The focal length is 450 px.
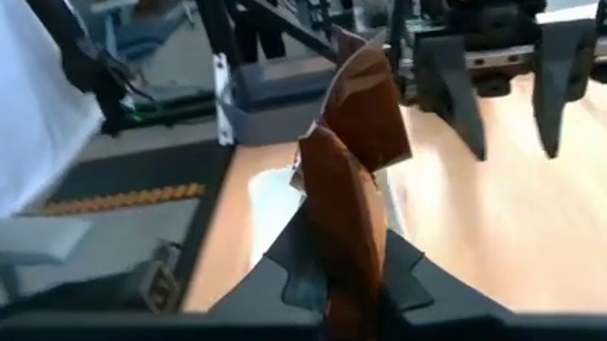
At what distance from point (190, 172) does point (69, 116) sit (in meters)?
2.632

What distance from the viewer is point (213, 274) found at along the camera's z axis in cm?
48.9

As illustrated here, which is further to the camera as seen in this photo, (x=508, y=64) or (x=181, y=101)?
(x=181, y=101)

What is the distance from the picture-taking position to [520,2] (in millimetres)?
279

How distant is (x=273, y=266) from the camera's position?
7.2 centimetres

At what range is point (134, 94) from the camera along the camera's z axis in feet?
2.797

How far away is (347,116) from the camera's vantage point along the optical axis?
90 millimetres

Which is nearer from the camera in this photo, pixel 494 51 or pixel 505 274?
pixel 494 51

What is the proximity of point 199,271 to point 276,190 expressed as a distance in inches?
4.84

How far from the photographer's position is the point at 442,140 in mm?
595

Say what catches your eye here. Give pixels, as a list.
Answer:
- red-orange packet (353, 160)

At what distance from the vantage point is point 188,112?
0.834 metres

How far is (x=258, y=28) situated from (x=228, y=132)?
212 mm

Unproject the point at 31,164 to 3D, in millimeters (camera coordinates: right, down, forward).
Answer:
(-1597, -36, 2592)

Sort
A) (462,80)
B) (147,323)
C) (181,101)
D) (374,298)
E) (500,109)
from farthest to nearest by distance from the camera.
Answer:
(181,101)
(500,109)
(462,80)
(374,298)
(147,323)

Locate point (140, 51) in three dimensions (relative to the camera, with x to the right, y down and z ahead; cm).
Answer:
(-110.9, -81.3, 300.1)

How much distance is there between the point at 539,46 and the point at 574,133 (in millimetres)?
328

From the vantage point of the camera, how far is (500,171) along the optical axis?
0.522 meters
